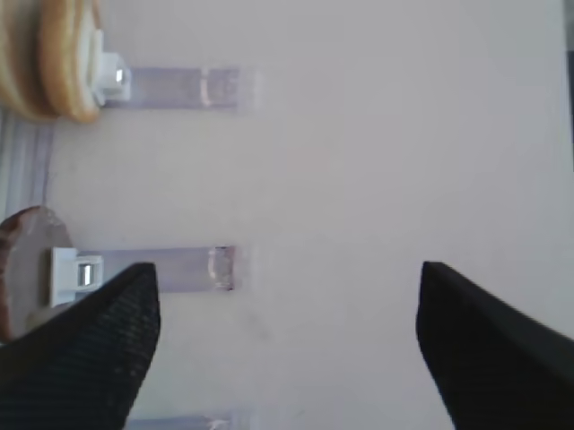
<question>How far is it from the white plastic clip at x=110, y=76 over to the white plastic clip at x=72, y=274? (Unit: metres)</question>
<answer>0.144 m</answer>
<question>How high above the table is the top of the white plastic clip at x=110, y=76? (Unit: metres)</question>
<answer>0.055 m</answer>
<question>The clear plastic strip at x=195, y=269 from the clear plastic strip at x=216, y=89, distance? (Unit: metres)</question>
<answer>0.149 m</answer>
